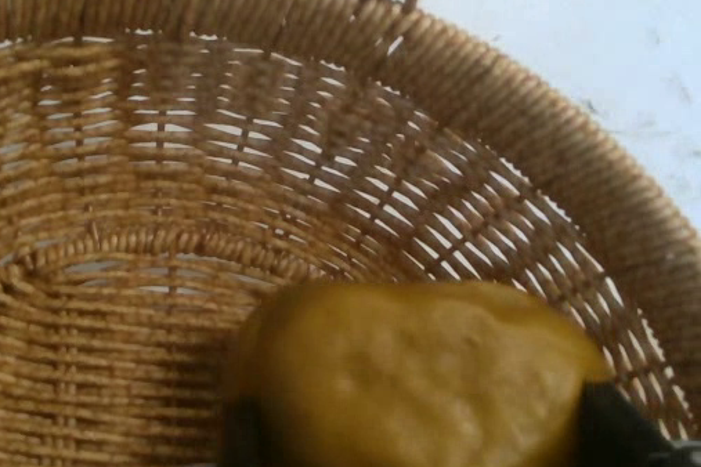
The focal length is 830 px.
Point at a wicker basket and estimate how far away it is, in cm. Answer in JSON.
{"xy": [155, 140], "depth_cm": 23.1}
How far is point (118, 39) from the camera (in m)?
0.202
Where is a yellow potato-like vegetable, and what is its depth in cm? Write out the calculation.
Location: (416, 402)
Edge pixels: (256, 404), (578, 404)
Span in the image = 578 − 256 = 322 px
Actual span ≈ 6.5 cm
Distance from the camera = focal length × actual span / span in the image = 830 × 6.5 / 322 = 16.8 cm
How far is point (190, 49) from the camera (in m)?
0.206
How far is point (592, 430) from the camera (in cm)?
16.3
